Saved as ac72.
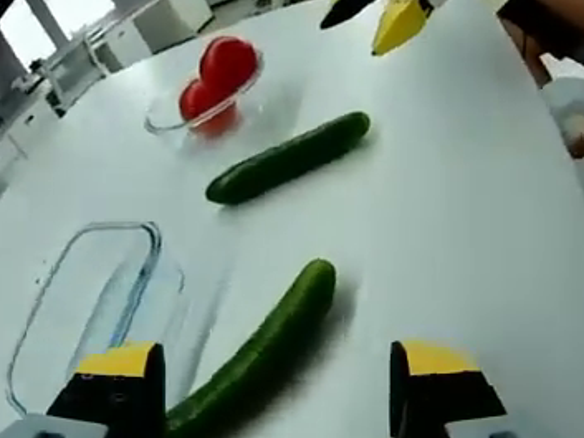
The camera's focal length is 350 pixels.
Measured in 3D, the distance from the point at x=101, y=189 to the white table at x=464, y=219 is 0.472m.
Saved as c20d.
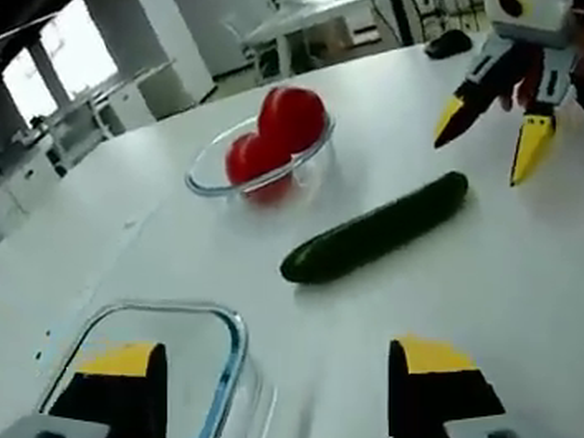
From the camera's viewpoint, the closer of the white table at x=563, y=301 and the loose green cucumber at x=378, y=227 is the white table.
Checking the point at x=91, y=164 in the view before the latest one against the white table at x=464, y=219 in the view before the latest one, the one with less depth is the white table at x=464, y=219 in the view before the latest one.
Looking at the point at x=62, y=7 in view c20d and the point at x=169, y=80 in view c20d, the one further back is the point at x=62, y=7 in view c20d.
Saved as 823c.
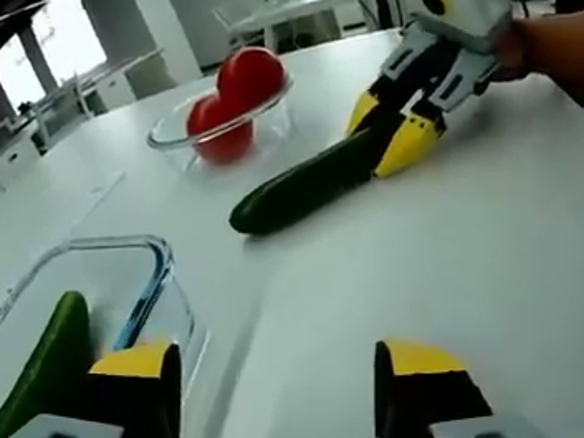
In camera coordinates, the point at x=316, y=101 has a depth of 0.428m.
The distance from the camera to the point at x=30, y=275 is 0.209m.
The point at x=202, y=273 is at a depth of 0.248m.
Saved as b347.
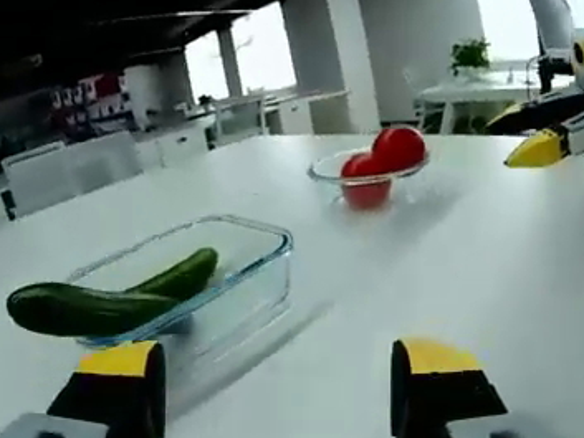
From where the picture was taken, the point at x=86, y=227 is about 0.604m away.
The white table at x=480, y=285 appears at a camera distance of 0.264m.
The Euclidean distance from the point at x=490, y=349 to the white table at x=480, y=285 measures 0.078m.
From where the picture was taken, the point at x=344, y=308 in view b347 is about 0.282m away.
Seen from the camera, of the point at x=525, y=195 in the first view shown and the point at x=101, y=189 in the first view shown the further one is the point at x=101, y=189 in the first view shown.
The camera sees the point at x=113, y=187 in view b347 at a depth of 0.940m.
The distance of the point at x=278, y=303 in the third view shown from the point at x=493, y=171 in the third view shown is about 0.177m.
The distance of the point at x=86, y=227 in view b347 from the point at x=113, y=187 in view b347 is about 0.375m.
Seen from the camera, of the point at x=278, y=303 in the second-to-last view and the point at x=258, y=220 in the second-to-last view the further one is the point at x=258, y=220 in the second-to-last view.
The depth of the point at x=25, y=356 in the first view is 0.302m.
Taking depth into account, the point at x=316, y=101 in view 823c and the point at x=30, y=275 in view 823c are 0.373m apart.
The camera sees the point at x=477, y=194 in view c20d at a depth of 0.267m.
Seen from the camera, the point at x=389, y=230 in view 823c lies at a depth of 0.221m.
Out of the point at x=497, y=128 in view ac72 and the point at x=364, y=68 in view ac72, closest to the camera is the point at x=497, y=128 in view ac72.
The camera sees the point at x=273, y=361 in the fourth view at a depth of 0.239m.
